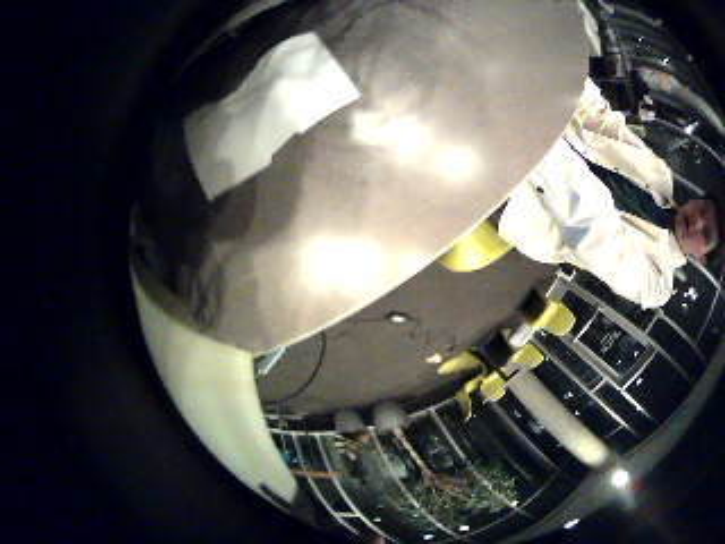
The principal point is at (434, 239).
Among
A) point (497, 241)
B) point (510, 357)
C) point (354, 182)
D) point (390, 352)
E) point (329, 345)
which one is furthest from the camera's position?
point (510, 357)

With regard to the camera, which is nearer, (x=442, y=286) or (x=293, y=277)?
(x=293, y=277)

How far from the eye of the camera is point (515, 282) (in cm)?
187.6

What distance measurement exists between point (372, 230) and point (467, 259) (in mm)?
532

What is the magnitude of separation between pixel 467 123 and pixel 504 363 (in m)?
3.251

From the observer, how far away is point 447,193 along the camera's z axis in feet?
0.263

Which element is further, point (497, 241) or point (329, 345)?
point (329, 345)

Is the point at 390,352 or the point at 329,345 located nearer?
the point at 329,345

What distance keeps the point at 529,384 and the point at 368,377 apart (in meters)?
2.845

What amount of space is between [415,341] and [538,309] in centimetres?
180.0

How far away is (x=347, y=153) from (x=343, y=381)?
2.082 meters

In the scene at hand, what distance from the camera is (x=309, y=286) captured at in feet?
0.210

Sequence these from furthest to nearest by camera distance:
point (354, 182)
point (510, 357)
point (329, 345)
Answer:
point (510, 357) → point (329, 345) → point (354, 182)

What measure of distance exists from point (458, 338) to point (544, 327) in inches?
58.13

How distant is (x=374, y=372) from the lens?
54.63 inches

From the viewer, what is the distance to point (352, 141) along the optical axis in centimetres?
5.7

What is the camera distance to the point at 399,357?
4.742ft

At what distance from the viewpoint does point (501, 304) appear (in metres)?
1.971

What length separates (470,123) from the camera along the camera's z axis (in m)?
0.070

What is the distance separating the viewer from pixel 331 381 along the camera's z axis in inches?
46.39

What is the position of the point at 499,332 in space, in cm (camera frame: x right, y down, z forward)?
(104.9, 150.1, 244.8)

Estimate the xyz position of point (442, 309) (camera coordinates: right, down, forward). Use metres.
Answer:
(0.069, 0.602, 1.401)

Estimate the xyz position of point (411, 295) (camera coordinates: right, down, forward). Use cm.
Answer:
(-16.7, 39.7, 116.1)
